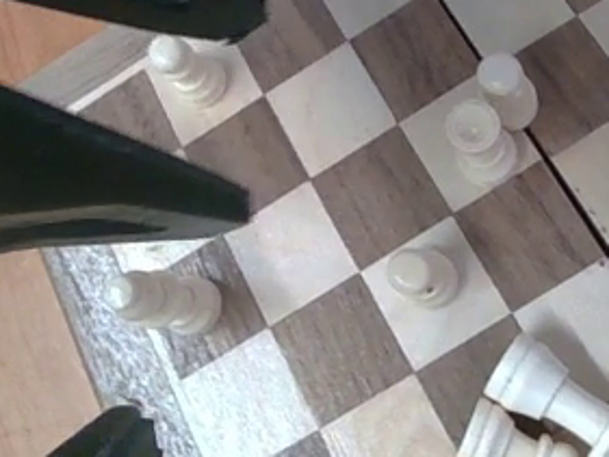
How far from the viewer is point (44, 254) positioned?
0.269 meters

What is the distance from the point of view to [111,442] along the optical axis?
3.25 inches

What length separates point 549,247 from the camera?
0.713 ft

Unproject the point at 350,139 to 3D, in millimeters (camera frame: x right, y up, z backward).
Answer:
(13, 26, -241)

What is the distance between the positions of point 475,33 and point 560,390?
0.330ft

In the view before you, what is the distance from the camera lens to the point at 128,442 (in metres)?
0.085

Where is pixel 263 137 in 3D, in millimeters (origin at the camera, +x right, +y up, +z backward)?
(-12, 27, -250)

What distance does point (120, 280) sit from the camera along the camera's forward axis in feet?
0.687

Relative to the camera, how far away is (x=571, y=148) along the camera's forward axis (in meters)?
0.220

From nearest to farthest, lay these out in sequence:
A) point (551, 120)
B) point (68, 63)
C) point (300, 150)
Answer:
point (551, 120) → point (300, 150) → point (68, 63)

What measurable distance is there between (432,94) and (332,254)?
0.173ft

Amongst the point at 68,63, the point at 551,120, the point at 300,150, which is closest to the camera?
the point at 551,120

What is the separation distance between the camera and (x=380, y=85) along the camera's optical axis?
241 millimetres

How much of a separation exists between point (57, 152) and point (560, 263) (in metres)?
0.144

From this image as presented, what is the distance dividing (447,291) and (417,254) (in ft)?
0.066

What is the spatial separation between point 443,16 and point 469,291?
79 mm

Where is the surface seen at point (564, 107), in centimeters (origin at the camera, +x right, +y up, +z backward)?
(7.0, 3.3, -22.2)

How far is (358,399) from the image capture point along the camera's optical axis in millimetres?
227

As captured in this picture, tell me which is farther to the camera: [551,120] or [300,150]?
[300,150]

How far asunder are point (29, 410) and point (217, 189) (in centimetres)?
17.6

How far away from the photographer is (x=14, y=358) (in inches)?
11.50

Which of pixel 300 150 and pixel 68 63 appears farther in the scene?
pixel 68 63
